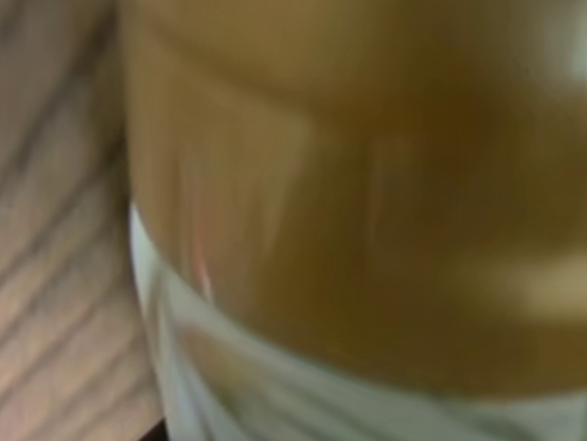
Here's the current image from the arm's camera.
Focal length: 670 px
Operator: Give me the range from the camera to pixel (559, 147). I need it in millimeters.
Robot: 70mm
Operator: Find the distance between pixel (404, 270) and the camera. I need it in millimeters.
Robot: 77mm
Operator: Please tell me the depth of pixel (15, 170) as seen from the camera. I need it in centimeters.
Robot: 10.1cm
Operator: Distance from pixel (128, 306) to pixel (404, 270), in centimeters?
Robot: 5.3cm
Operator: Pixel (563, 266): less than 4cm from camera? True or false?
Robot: false
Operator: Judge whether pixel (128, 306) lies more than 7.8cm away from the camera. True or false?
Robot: true
